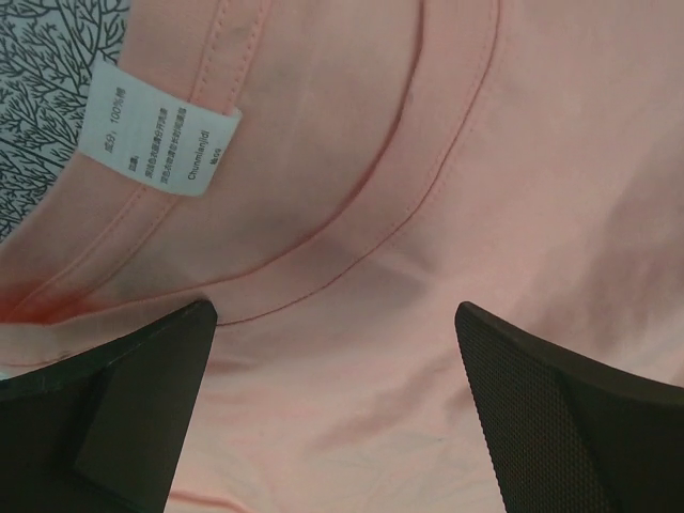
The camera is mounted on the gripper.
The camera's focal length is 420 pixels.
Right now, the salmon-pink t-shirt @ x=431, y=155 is 6.3 cm from the gripper tips.
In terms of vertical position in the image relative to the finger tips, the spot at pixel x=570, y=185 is further up.
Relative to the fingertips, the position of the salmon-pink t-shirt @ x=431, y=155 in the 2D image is higher.
